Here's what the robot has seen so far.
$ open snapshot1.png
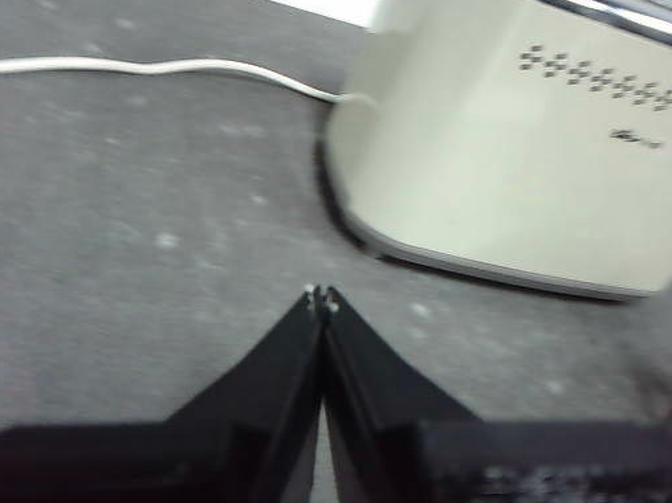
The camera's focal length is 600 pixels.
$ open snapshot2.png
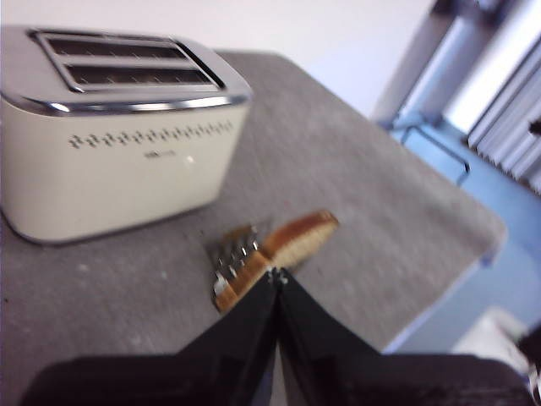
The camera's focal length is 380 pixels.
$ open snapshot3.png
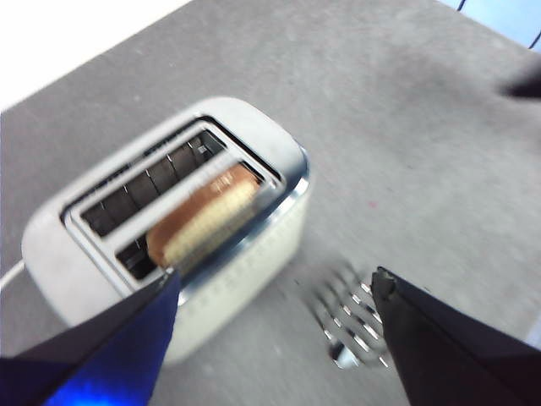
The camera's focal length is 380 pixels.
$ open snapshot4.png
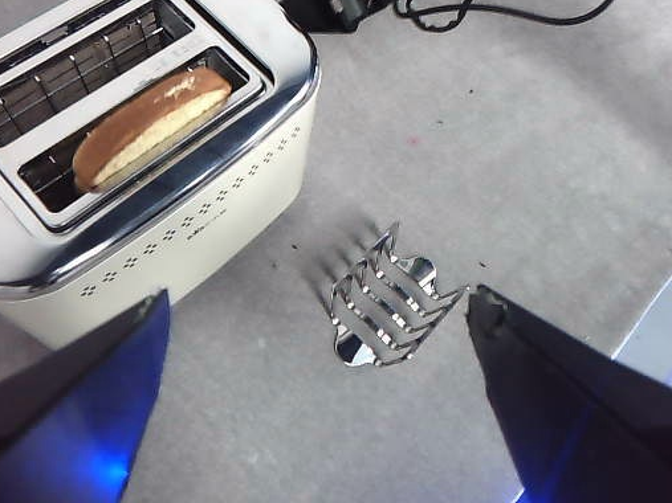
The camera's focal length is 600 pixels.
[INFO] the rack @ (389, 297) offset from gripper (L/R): right 0.057 metres
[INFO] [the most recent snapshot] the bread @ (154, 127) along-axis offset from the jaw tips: 0.209 metres
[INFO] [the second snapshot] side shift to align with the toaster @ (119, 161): left 0.148 metres
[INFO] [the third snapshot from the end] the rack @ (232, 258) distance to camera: 0.482 metres
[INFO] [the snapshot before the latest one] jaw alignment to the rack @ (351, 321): right 0.091 metres, then down 0.229 metres
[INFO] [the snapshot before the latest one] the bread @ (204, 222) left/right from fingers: left 0.058 metres
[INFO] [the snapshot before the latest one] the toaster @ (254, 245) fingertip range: 0.206 metres
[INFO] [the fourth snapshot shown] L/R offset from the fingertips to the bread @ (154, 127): left 0.092 metres
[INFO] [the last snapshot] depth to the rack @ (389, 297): 0.509 metres
